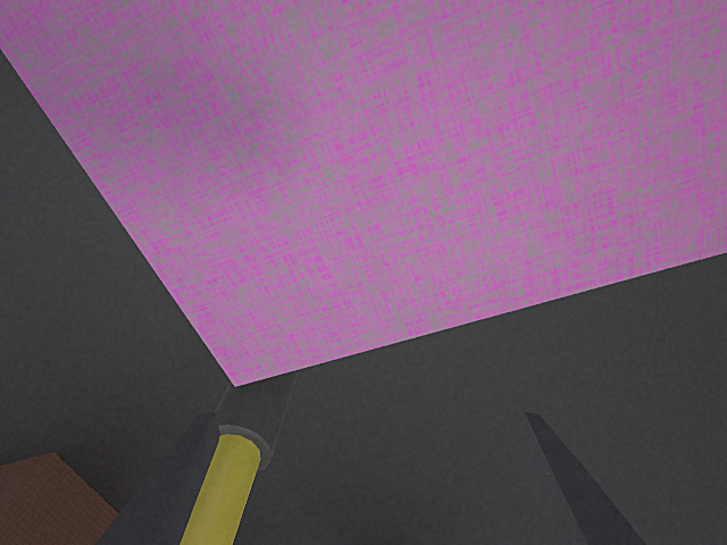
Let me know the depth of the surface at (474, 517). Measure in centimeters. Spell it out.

one hundred fifty-three centimetres

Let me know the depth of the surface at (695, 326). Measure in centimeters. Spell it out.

one hundred eight centimetres

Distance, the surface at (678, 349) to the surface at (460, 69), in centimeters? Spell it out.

one hundred twenty-one centimetres

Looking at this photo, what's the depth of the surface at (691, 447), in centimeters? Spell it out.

one hundred twenty-nine centimetres

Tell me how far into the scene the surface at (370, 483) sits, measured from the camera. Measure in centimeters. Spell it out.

one hundred forty-eight centimetres

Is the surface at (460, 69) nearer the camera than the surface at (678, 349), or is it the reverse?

the surface at (460, 69)

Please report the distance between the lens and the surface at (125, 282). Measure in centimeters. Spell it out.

one hundred fifteen centimetres

